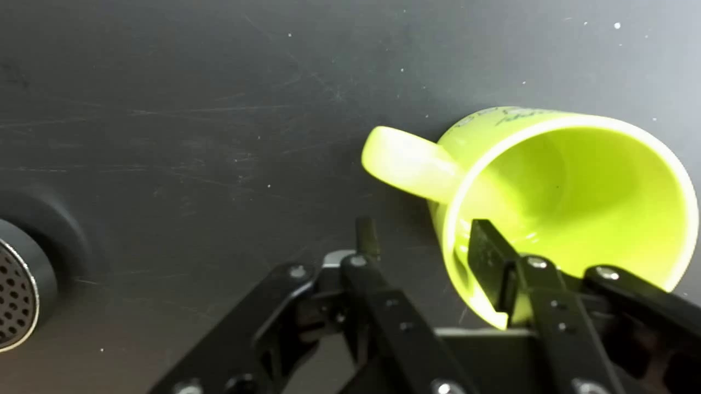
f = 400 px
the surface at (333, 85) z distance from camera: 229 millimeters
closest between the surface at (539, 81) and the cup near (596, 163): the cup near (596, 163)
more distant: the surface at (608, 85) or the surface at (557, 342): the surface at (608, 85)
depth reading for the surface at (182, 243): 265 millimeters
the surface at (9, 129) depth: 255 millimeters
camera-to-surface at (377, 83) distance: 227 millimeters
